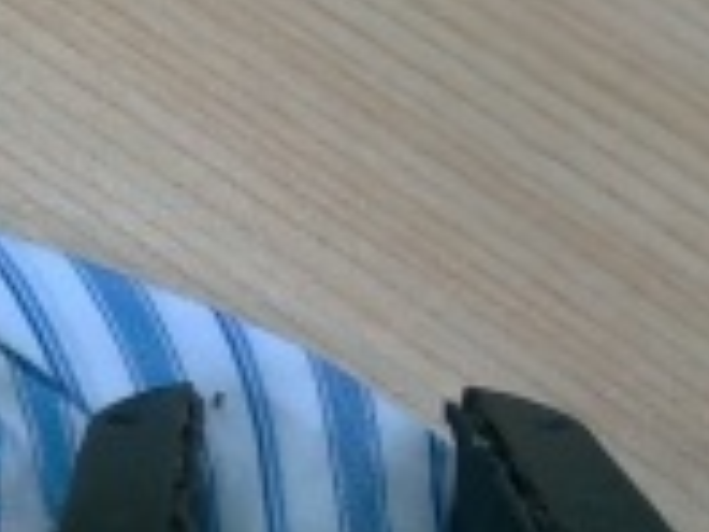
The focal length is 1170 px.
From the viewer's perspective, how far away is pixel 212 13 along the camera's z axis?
13.6 centimetres

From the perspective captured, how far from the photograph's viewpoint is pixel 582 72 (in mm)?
135

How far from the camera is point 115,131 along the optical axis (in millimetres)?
129

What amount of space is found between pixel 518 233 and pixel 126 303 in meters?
0.046

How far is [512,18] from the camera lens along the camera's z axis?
0.138 m

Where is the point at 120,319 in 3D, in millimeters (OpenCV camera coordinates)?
(-20, 5, 97)

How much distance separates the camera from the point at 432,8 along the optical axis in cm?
13.8

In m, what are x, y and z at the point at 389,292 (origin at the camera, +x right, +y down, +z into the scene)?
(0.003, 0.003, 0.122)

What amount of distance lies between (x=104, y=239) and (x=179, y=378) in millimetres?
33

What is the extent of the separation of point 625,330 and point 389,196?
0.028 metres

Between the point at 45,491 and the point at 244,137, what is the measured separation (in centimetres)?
5.2

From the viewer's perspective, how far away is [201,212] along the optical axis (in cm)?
12.5

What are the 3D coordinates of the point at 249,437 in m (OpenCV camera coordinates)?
(-0.008, 0.014, 0.092)

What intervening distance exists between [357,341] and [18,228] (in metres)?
0.038

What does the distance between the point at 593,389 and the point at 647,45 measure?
4.1cm

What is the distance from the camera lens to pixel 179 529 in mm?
76

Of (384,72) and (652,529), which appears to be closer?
(652,529)

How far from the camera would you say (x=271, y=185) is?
0.127 meters

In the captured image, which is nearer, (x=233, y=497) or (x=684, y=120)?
(x=233, y=497)

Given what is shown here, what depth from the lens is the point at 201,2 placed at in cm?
13.7

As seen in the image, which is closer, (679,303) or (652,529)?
(652,529)
